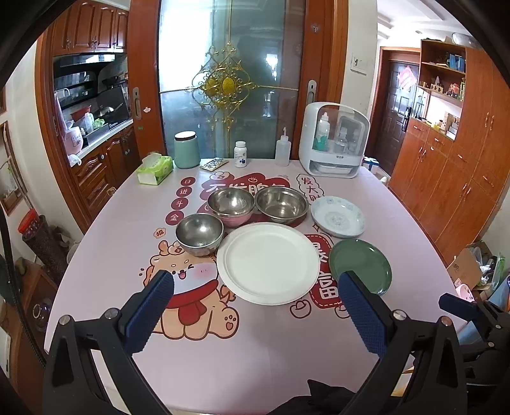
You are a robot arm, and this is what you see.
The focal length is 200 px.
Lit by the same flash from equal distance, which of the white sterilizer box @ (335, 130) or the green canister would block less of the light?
the green canister

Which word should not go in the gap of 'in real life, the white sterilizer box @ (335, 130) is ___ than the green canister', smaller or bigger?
smaller

